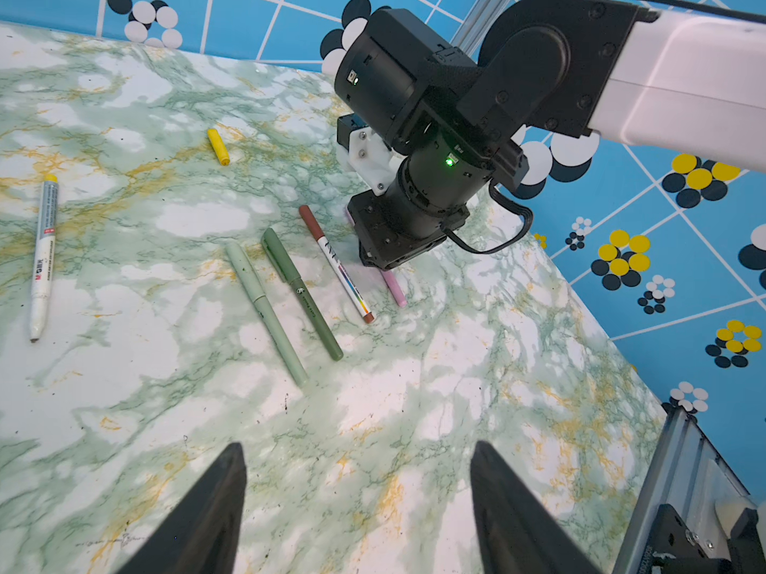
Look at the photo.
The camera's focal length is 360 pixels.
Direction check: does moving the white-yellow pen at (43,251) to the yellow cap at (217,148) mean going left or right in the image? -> right
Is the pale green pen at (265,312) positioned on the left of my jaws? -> yes
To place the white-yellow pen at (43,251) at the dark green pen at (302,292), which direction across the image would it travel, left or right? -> right
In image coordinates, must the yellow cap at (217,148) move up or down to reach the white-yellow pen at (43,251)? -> down
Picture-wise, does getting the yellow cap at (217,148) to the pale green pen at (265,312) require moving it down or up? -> down
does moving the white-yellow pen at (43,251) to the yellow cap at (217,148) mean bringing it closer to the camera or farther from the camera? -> farther
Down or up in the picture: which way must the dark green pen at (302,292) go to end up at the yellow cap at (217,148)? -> up
